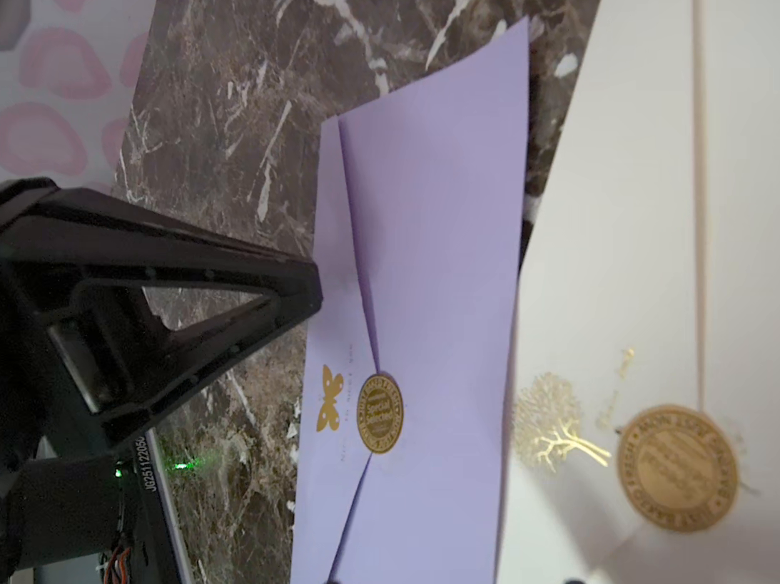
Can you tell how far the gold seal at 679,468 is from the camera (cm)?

Depth: 10.4 cm.

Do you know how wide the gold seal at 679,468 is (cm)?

About 2.4 cm, judging by the image.

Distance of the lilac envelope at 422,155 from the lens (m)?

Its depth is about 0.162 m.

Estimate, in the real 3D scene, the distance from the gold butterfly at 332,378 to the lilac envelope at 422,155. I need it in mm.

That's roughly 88 mm.

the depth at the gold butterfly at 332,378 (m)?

Looks like 0.193 m.

